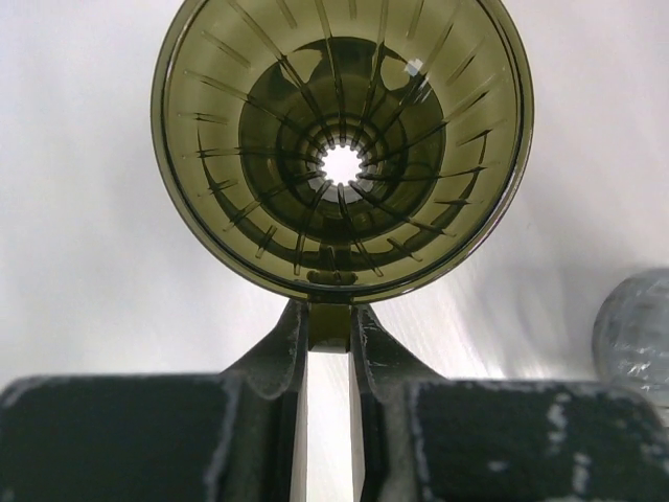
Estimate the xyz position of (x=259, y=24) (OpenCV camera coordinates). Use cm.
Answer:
(-2.8, -8.1, 14.3)

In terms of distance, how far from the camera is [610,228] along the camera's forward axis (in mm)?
290

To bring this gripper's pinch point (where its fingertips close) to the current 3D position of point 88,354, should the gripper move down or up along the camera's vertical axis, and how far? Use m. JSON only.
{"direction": "down", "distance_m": 0.047}

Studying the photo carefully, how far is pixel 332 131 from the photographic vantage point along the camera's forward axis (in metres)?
0.190

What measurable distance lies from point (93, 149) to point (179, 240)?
0.087m

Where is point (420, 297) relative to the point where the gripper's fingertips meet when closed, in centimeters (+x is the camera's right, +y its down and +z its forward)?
(5.8, 1.2, 13.0)

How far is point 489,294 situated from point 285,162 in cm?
17.6

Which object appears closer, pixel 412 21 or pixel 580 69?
pixel 412 21

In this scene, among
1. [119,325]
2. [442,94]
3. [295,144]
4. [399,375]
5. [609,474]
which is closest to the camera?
[609,474]

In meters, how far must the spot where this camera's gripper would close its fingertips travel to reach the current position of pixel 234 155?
0.067

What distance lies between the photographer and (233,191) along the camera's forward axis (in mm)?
148

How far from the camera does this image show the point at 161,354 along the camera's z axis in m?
0.266

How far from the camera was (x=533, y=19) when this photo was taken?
301 mm

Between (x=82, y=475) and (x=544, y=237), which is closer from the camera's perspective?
(x=82, y=475)

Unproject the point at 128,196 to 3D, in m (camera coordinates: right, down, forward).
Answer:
(-0.142, -0.039, 0.274)

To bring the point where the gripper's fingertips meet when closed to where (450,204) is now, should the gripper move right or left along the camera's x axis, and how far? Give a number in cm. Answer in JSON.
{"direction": "right", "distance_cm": 4.2}

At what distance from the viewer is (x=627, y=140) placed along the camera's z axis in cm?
29.6

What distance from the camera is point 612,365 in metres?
0.254

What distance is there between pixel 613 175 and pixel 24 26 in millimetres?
429

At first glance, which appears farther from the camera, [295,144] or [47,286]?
[47,286]

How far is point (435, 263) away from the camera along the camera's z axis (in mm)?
123

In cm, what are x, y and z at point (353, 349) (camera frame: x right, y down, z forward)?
(0.4, 2.3, 9.8)

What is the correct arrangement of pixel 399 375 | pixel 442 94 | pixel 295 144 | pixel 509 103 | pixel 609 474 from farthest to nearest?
pixel 295 144
pixel 442 94
pixel 509 103
pixel 399 375
pixel 609 474

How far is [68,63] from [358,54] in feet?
0.771

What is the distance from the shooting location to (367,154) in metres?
0.194

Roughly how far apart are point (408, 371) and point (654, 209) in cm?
30.8

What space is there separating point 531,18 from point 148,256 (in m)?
0.325
